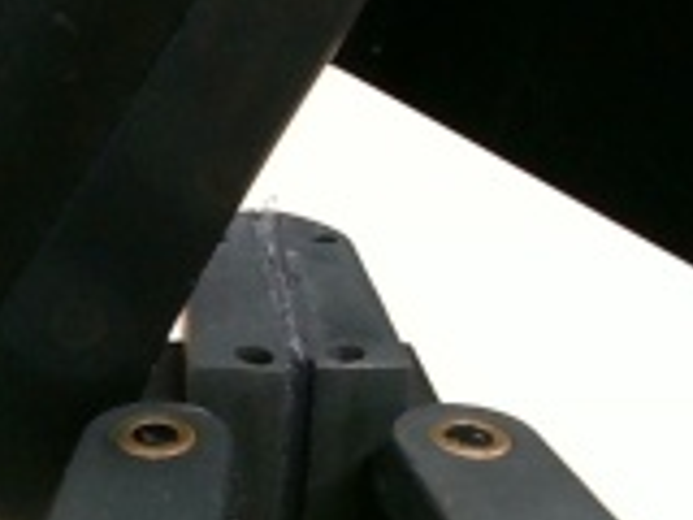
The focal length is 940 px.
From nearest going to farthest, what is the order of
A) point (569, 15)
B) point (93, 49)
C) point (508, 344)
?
point (93, 49) → point (508, 344) → point (569, 15)

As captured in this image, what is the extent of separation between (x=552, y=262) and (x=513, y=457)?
1.388 ft

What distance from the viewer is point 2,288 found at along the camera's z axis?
75mm

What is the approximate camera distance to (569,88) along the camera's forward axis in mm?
1242

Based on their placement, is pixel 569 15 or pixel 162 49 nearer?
pixel 162 49

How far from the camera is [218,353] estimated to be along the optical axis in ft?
0.27

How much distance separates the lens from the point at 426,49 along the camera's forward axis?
1402mm

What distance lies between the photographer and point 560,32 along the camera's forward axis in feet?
4.04

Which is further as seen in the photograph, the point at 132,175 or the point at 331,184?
the point at 331,184

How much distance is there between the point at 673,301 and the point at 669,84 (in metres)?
0.73

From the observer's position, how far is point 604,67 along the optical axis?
1198mm

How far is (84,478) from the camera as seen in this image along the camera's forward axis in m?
0.07

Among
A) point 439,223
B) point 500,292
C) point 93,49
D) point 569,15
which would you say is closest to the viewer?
point 93,49

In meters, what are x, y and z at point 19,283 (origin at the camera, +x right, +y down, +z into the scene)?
(-0.027, 0.002, 0.075)

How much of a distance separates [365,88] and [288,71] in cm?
57.3

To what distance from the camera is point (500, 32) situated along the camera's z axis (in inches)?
51.23

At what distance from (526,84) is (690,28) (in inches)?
9.02

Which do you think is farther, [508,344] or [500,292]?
[500,292]

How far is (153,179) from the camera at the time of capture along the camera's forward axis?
0.08m

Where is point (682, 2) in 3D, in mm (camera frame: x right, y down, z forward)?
(360, -281, 1110)

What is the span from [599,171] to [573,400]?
34.78 inches

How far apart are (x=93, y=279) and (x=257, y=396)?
17 millimetres

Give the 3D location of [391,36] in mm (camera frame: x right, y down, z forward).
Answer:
(61, -333, 1451)
